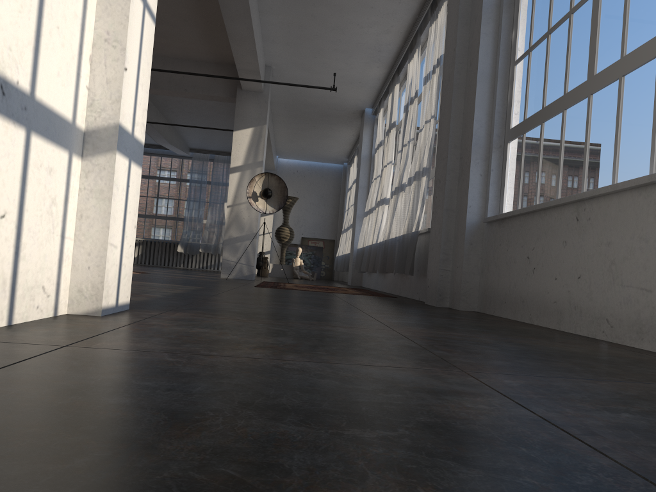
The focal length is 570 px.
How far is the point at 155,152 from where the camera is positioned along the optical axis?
18.9 m

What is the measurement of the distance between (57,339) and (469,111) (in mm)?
4639

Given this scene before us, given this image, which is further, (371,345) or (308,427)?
(371,345)

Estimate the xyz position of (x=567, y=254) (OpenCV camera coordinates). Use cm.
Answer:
(139, -3, 365)

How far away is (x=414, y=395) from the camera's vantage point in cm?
124

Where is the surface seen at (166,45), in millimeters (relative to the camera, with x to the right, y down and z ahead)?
(-3238, -3710, 9871)

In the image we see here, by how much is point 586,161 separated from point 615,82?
515 millimetres

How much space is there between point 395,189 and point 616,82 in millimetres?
5049

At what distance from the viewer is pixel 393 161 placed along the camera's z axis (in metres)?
10.1

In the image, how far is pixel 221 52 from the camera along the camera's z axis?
1000 centimetres

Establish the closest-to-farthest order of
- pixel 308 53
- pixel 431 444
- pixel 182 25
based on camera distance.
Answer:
pixel 431 444, pixel 182 25, pixel 308 53

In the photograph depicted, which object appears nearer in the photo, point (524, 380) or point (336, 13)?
point (524, 380)

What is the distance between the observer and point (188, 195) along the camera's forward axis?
1885 centimetres

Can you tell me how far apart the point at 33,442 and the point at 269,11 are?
848cm

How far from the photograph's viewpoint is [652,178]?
9.11 ft

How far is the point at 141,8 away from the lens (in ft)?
8.29

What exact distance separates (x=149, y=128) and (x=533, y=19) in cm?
1153

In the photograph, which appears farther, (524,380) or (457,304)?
(457,304)

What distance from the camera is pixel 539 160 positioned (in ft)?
14.6

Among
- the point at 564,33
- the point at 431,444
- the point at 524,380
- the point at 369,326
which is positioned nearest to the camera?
the point at 431,444

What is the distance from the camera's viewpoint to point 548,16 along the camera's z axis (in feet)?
14.8

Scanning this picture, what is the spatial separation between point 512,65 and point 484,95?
1.16 ft

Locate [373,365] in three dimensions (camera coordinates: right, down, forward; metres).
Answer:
(0.06, 0.31, 1.62)
